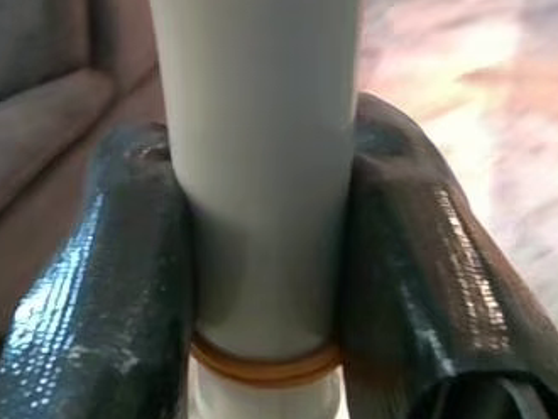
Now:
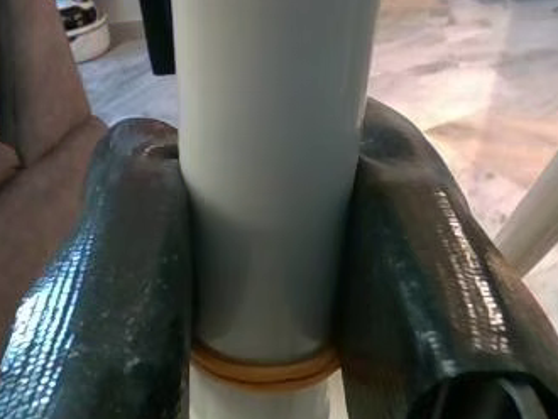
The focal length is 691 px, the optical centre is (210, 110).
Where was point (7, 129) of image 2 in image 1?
[106, 60]
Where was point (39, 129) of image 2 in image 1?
[133, 61]
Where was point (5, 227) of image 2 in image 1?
hidden
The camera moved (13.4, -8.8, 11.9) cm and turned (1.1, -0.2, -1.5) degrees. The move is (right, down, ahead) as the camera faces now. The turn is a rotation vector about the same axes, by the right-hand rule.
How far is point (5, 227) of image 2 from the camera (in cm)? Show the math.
In image 1: hidden, so can't triangulate
Depth by eye ≈ 97.8 cm
